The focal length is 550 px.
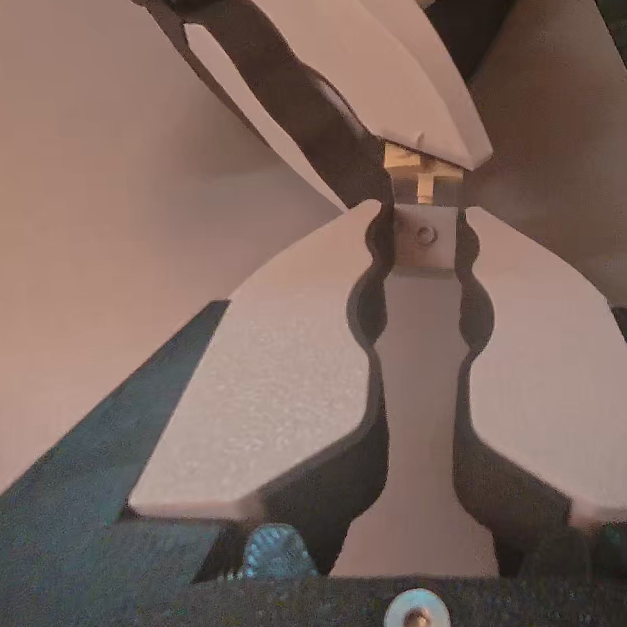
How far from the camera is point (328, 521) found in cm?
7.6

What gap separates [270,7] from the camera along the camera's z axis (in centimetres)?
10.7

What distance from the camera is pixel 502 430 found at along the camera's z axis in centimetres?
7.0

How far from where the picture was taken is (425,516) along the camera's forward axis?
0.642 ft

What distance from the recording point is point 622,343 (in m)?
0.079

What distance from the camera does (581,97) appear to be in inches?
8.09

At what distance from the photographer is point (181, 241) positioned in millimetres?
230

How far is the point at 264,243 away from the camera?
0.732 feet

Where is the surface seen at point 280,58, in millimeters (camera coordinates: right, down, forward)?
(-7, -71, 148)

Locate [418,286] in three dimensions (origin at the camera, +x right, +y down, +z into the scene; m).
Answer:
(0.043, -0.011, 0.208)

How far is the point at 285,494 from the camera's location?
0.069 m
